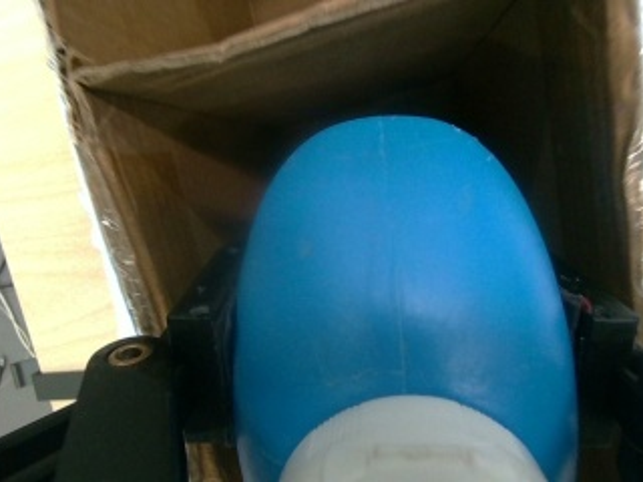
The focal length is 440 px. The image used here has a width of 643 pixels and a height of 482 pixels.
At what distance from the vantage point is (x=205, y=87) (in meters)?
0.101

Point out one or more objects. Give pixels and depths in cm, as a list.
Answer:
- blue bottle (394, 292): 6.6 cm

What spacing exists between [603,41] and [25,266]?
13.69 inches

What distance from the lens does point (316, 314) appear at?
6.8 cm

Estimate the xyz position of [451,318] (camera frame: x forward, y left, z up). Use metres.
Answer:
(0.064, -0.019, -0.012)

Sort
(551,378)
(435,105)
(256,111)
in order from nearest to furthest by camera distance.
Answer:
(551,378) < (256,111) < (435,105)

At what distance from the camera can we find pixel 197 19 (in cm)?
15.3

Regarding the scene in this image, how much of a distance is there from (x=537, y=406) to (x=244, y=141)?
0.444 ft

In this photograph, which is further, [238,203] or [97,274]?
[97,274]

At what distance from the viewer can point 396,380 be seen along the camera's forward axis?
63mm

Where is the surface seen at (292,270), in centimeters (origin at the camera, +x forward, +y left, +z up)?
(7.2, 0.5, -0.5)

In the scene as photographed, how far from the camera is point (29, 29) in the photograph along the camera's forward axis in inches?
10.79

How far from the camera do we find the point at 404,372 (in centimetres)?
6.3

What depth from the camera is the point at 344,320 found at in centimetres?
6.7

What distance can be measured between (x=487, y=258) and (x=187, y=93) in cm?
7.7

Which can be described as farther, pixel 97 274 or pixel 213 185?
pixel 97 274

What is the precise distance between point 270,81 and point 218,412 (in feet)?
0.260

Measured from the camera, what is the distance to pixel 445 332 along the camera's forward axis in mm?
64
